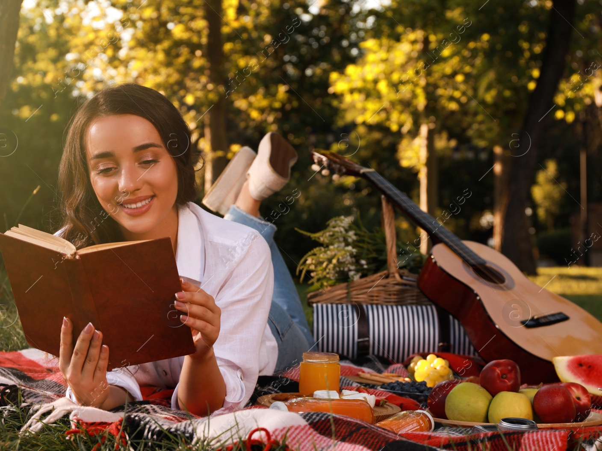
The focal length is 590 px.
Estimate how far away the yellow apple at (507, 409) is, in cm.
213.3
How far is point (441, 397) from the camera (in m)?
2.34
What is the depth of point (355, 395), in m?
2.19
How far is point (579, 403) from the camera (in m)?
2.17
